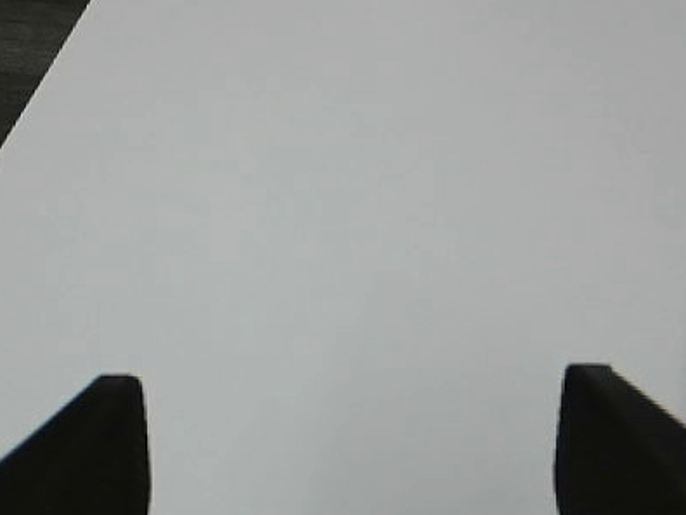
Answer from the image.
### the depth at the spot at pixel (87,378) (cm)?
It's 42.0cm away.

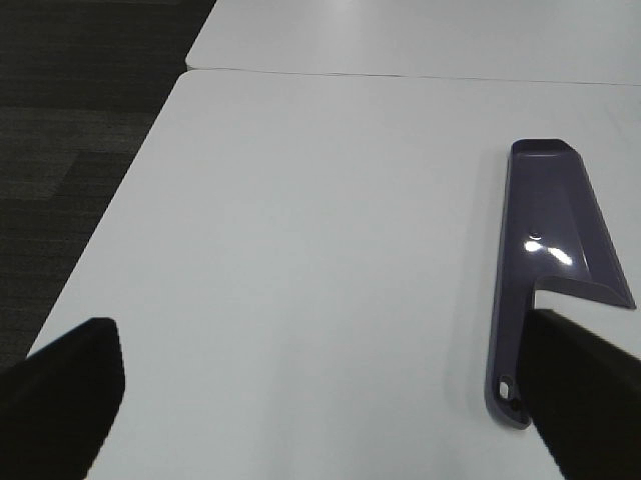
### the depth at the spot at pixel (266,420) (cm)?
It's 36.6cm away.

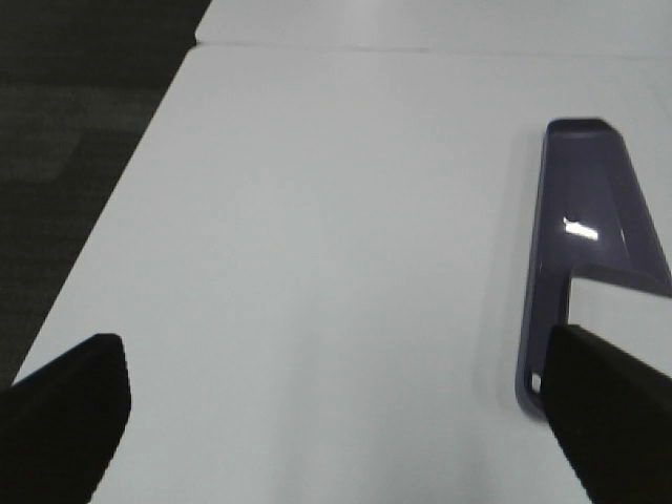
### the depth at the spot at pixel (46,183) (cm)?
It's 153.5cm away.

